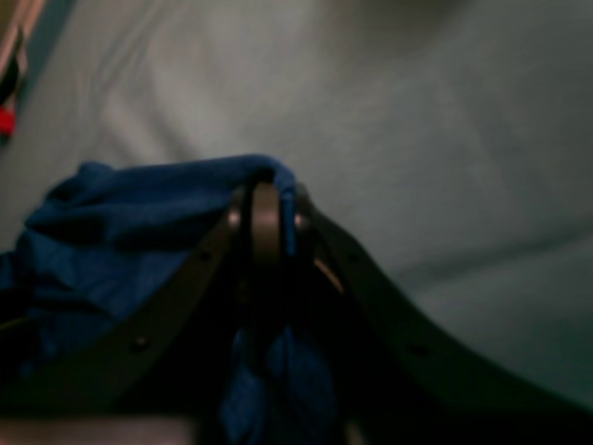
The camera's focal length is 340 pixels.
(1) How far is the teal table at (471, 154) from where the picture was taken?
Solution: It's roughly 121 millimeters from the lens.
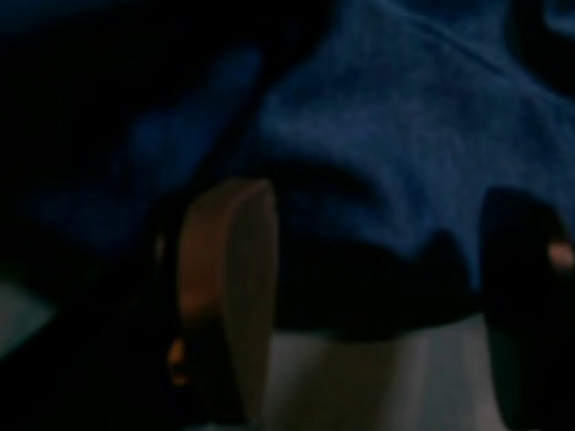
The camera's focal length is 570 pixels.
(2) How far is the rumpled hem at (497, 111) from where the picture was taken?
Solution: It's roughly 120 millimeters from the lens.
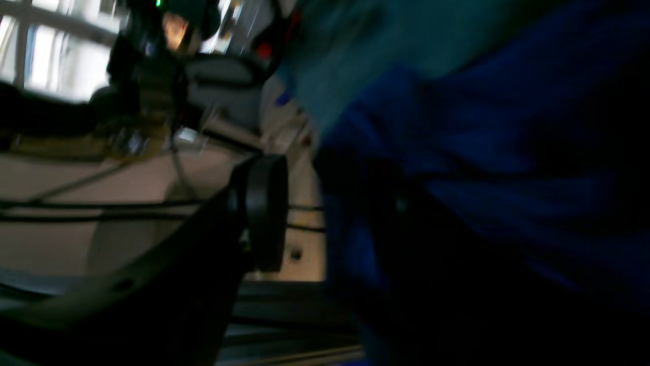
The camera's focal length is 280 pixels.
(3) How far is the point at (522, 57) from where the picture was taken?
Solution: It's roughly 130 millimeters from the lens.
